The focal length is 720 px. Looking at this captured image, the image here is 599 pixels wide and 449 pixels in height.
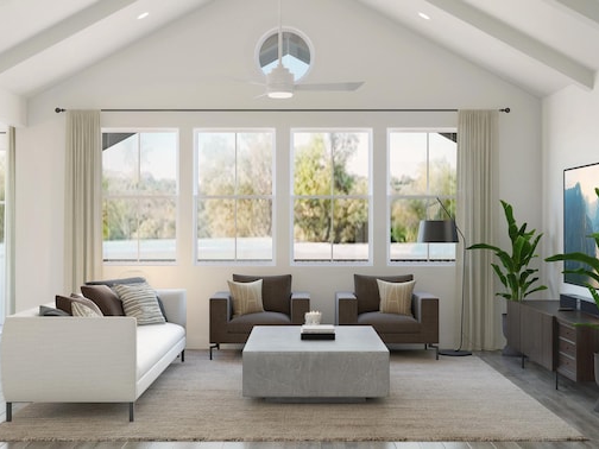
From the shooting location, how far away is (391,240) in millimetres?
9029

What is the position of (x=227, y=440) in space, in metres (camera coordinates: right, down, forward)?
(-0.50, 1.50, 5.03)

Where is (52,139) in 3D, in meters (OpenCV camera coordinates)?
(-3.04, -1.05, 8.94)

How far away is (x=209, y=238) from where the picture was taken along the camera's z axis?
906cm

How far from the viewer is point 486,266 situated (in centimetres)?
877

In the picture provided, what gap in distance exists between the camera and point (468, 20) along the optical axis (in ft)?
24.0

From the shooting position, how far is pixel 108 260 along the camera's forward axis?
357 inches

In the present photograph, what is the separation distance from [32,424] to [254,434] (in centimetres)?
166

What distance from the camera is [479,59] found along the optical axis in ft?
28.2

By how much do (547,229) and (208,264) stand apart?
4.13 metres

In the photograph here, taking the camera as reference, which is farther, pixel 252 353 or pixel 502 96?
pixel 502 96

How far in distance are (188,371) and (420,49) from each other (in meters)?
4.72

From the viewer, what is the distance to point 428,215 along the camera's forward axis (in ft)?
29.6

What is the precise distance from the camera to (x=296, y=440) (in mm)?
5016

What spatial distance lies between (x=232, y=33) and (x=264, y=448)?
5.57 m

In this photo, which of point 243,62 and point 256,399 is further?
point 243,62

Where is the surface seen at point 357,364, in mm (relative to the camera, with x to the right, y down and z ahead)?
(476, 1153, 5984)

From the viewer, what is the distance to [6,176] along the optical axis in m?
9.19

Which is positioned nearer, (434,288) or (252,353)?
(252,353)

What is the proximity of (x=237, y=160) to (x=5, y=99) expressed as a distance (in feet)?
9.10

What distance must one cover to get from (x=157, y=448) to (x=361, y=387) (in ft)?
6.10
